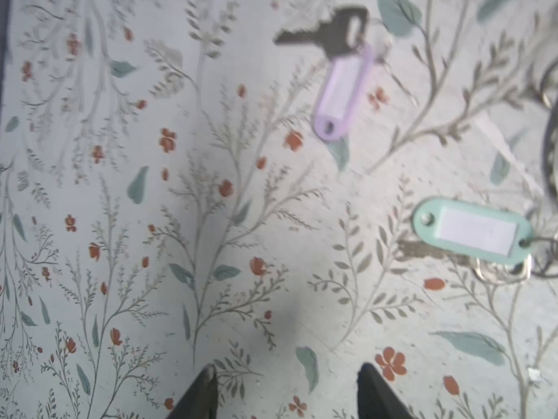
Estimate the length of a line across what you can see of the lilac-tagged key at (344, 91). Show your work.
True size ≈ 2.1 cm
Endpoints: (324, 84), (360, 98)
Size in the image = √((360 - 324)² + (98 - 84)²) = 39 px
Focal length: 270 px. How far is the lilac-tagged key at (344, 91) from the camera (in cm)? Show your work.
Distance = focal length · true size / size in the image = 270 · 2.1 / 39 = 14.5 cm
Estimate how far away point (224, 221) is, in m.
0.188
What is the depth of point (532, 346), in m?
0.125
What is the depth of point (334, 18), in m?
0.147
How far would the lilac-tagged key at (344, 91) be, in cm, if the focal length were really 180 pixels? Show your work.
Distance = focal length · true size / size in the image = 180 · 2.1 / 39 = 9.7 cm
